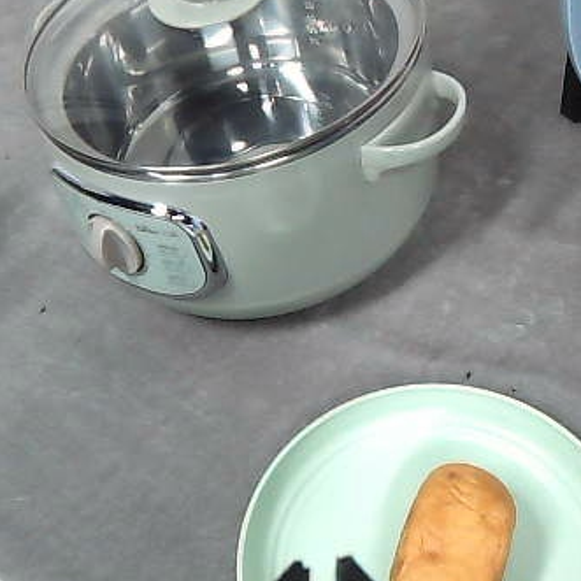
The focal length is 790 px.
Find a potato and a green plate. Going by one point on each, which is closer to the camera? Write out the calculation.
Potato: at (455, 550), depth ≈ 36.6 cm
Green plate: at (323, 504), depth ≈ 44.0 cm
Comparison: 36.6 < 44.0
Closer: potato
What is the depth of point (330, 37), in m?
0.539
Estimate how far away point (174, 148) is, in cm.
57.6
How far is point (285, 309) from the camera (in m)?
0.495
